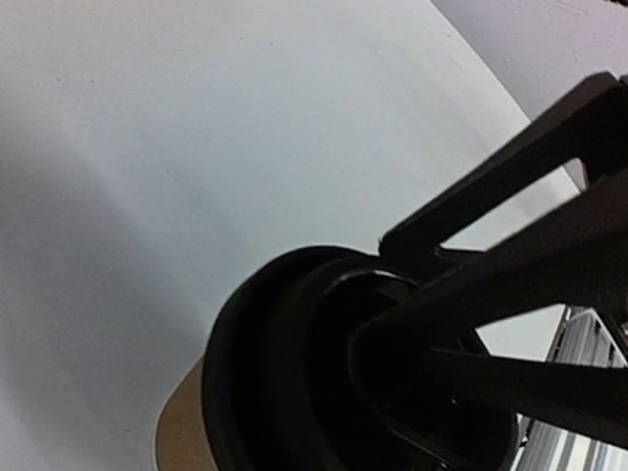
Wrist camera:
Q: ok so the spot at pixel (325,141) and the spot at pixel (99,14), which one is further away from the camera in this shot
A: the spot at pixel (325,141)
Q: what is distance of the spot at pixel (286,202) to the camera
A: 27.7 cm
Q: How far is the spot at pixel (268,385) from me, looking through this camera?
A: 9.8 cm
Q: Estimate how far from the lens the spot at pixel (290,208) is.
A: 27.6 cm
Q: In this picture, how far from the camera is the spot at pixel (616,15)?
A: 52.6 cm
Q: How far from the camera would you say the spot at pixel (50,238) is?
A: 18.9 cm
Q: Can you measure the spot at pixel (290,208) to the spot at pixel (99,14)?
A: 16.5 cm
